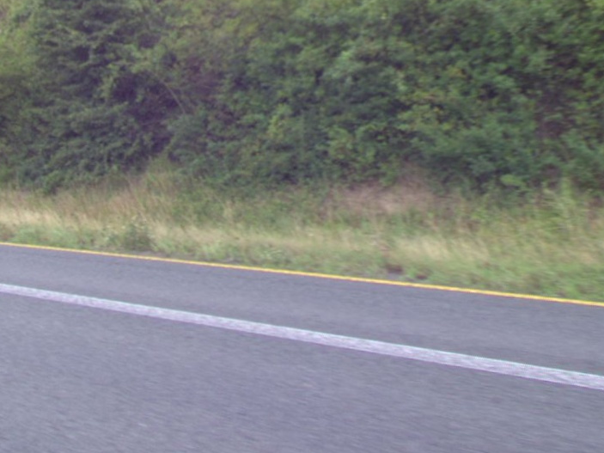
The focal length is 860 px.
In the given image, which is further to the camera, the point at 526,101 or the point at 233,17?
the point at 233,17

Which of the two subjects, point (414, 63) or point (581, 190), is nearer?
point (581, 190)

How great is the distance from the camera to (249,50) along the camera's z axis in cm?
1439

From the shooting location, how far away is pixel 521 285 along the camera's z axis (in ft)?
29.7

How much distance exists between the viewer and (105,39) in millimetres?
16496

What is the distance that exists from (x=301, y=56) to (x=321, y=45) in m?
0.39

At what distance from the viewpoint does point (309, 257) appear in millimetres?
10860

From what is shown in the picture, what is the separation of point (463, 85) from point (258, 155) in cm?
402

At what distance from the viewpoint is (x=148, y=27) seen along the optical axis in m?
17.6

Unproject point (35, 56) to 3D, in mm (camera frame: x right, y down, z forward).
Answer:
(-5579, -3442, 17195)

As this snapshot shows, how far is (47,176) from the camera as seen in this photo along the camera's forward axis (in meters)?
17.9

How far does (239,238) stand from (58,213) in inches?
213

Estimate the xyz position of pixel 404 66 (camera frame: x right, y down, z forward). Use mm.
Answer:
(1571, -2430, 13512)

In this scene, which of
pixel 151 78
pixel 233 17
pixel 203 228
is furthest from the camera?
pixel 151 78

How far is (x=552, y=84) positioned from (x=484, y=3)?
1.87 metres

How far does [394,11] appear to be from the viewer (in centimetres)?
1271

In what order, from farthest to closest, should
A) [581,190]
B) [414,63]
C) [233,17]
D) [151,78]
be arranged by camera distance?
[151,78] > [233,17] > [414,63] > [581,190]

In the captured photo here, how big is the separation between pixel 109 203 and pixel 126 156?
106 cm

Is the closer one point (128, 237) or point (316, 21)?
point (128, 237)

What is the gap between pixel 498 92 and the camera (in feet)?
45.5

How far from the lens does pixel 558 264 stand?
30.9ft

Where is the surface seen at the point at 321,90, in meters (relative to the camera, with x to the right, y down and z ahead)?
(0.31, -2.20, 14.28)

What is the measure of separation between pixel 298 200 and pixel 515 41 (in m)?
4.06
